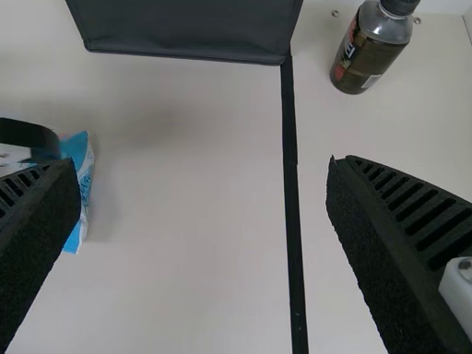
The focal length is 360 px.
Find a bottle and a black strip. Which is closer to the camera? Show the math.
Bottle: pixel (381, 29), depth ≈ 42.4 cm
Black strip: pixel (287, 76), depth ≈ 53.6 cm
Compare the depths: 42.4 < 53.6
Closer: bottle
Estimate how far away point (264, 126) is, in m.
0.496
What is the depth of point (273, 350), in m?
0.380
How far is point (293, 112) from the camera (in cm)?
50.9
